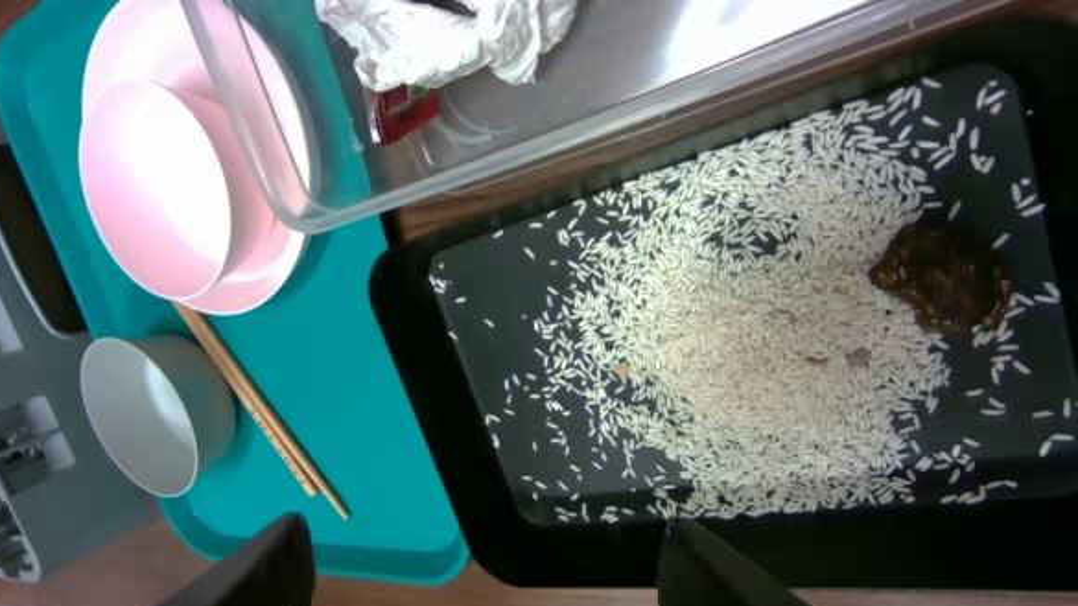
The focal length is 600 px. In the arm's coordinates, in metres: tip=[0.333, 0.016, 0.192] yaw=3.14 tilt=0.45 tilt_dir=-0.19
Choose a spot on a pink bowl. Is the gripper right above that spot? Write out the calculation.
Pink bowl: at (179, 209)
Going straight down, the gripper lands at: (678, 272)
Gap right in the picture ~ -0.311 m
Gap up in the picture ~ 0.008 m
Picture right, in the arm's axes = (cos(yaw), sin(yaw)) = (cos(3.14), sin(3.14)) = (-1.000, 0.002)
Picture up, in the arm's axes = (-sin(yaw), cos(yaw)) = (-0.002, -1.000)
Move = gap right * picture right + gap up * picture up = -0.311 * (-1.000, 0.002) + 0.008 * (-0.002, -1.000) = (0.311, -0.009) m
Goal = tip + move = (0.333, 0.016) + (0.311, -0.009) = (0.644, 0.007) m
Distance to move = sqrt(0.311**2 + (-0.009)**2) = 0.311 m
Lined up (within 0.02 m)? 0.311 >= 0.02, so no
